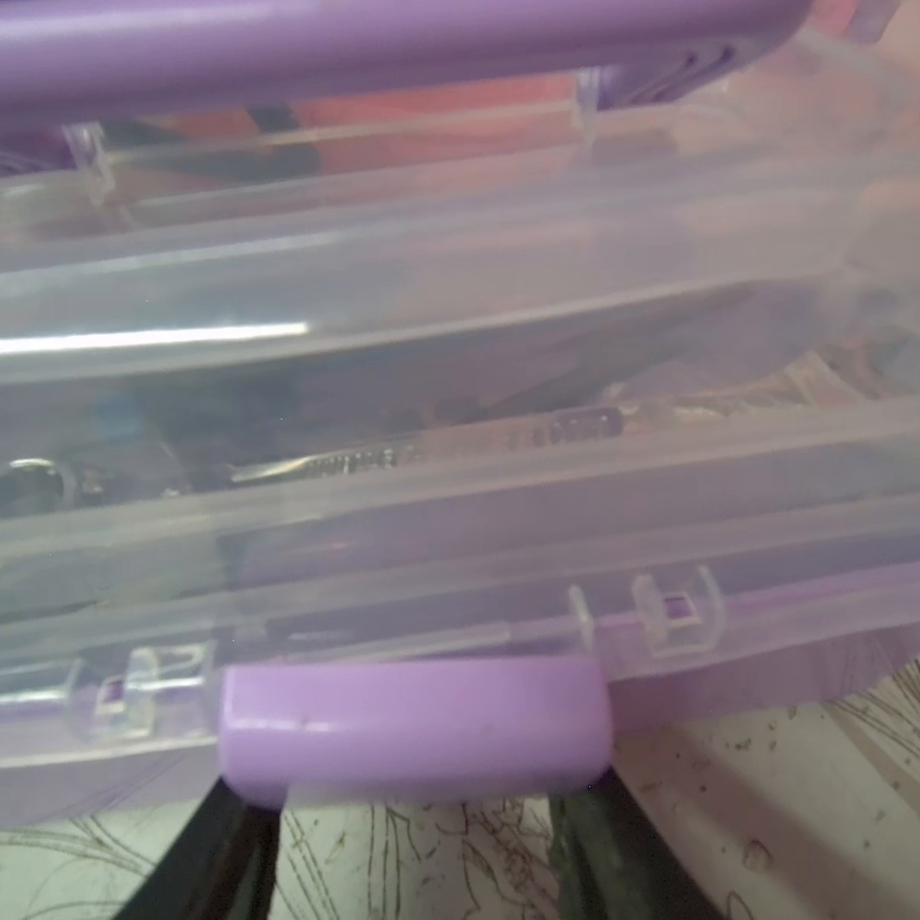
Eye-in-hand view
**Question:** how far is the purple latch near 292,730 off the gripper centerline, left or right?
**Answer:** Roughly 1.5 centimetres left.

